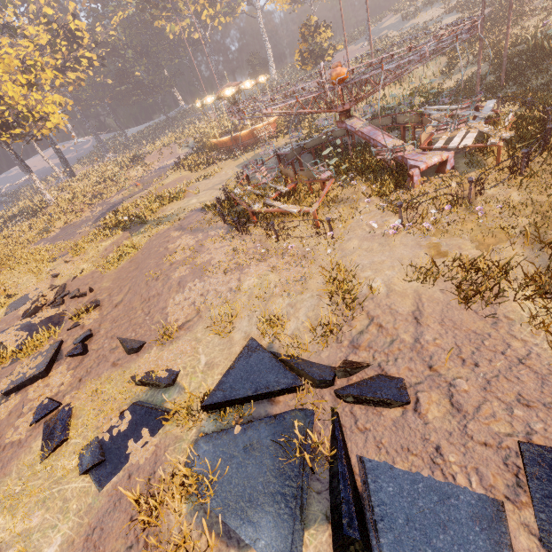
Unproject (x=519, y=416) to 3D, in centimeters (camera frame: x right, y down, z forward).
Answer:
(347, 200, 402)

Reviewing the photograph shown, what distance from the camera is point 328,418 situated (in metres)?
4.84

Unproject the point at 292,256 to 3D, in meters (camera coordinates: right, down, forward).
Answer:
(0.51, -0.62, 8.79)

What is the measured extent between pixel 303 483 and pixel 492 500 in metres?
2.33

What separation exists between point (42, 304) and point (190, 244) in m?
7.06

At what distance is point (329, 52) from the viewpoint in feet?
115

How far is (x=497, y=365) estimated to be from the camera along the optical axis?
467 cm

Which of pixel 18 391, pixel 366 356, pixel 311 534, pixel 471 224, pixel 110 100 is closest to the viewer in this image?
pixel 311 534

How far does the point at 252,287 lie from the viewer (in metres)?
8.18

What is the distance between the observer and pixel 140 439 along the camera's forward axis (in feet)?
18.4

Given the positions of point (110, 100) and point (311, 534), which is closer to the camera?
point (311, 534)

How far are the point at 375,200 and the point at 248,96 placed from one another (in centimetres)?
6194

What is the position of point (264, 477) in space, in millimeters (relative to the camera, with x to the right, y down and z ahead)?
(-181, 3033, 4292)

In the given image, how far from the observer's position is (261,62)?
5896 cm

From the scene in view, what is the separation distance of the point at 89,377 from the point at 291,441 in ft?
20.4

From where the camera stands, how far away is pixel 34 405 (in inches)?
294

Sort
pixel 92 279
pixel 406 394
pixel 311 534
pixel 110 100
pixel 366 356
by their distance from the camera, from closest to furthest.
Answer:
1. pixel 311 534
2. pixel 406 394
3. pixel 366 356
4. pixel 92 279
5. pixel 110 100

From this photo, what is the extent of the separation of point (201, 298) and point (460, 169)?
997cm

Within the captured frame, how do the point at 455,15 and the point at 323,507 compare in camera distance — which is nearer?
the point at 323,507

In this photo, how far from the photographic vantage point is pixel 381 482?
390 cm

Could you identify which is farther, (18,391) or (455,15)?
(455,15)

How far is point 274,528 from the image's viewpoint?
3838 millimetres

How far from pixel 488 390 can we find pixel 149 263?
1167 centimetres
